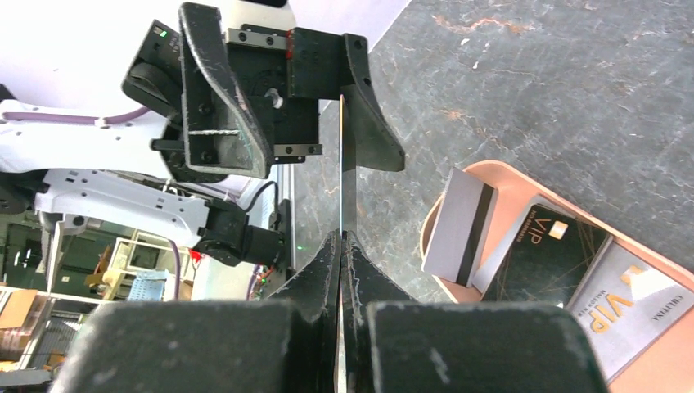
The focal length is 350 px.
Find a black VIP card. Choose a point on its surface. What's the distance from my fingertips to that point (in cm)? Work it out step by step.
Where the fingertips would meet: at (341, 237), depth ≈ 15.0 cm
Black VIP card: at (557, 243), depth ≈ 23.5 cm
Ahead = object depth - fingertip depth = 23.5 - 15.0 = 8.5 cm
Right of the fingertips ≈ 14.4 cm
Down from the fingertips ≈ 1.4 cm
Straight-line distance = √(ahead² + right² + down²) = √(8.5² + 14.4² + 1.4²) = 16.8 cm
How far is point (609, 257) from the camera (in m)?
0.218
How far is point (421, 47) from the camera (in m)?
0.476
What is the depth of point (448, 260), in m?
0.278
